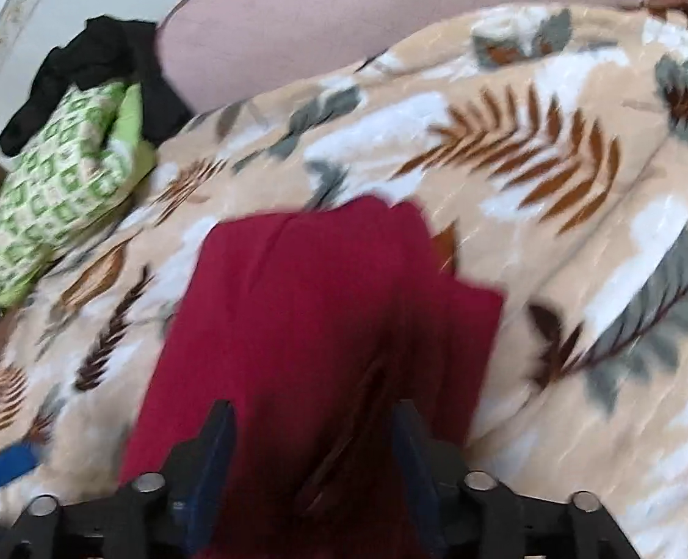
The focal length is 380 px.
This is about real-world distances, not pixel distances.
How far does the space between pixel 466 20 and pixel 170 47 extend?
1.283 feet

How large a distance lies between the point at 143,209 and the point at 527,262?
0.501 metres

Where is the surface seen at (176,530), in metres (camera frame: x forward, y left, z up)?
(0.058, 0.033, -0.050)

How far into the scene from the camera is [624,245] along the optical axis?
16.3 centimetres

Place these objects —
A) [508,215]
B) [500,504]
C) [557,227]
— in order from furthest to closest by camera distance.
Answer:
1. [508,215]
2. [557,227]
3. [500,504]

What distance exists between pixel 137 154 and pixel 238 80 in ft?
0.588

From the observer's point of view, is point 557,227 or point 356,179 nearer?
point 557,227

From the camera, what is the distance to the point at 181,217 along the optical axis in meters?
0.377

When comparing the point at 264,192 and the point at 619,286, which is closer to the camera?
the point at 619,286

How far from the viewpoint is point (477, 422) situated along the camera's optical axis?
6.53 inches

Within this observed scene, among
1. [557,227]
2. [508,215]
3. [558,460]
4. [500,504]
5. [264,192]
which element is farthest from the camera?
[264,192]

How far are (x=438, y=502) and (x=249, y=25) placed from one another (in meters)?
0.489

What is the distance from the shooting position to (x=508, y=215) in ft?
0.729

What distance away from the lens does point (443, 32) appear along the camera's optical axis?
312mm

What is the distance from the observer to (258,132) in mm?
443

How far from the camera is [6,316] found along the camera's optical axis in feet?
2.082

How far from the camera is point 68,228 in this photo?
46.3cm

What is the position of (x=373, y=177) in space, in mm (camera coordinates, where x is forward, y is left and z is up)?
(292, -24, 81)

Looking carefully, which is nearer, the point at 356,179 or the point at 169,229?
the point at 356,179

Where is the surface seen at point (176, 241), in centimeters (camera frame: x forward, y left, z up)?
(37.9, 18.0, 4.4)

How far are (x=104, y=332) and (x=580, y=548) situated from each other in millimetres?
452

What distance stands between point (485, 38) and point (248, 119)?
11.62 inches

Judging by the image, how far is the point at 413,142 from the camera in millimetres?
287
